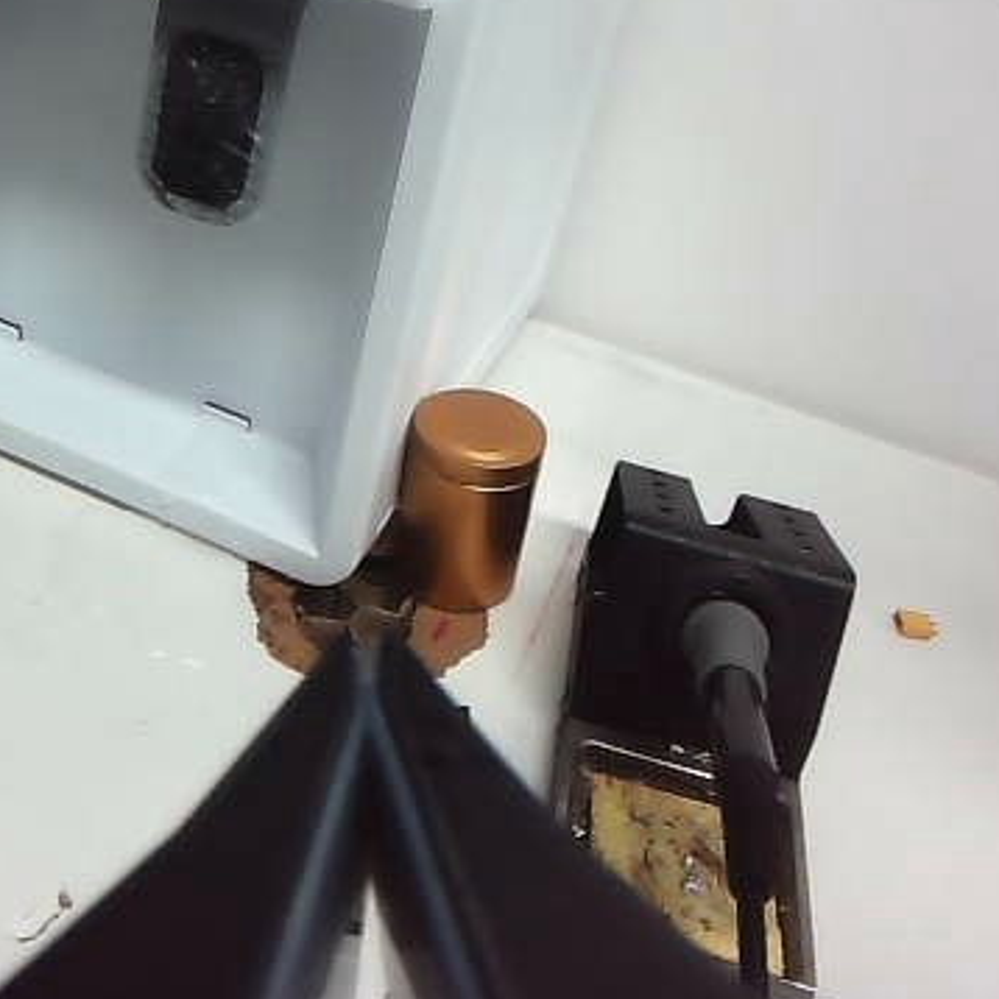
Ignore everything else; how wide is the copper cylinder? 1.7 in.
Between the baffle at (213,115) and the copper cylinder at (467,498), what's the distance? 5.9 in.
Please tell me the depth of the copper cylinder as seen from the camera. 16.5 in.
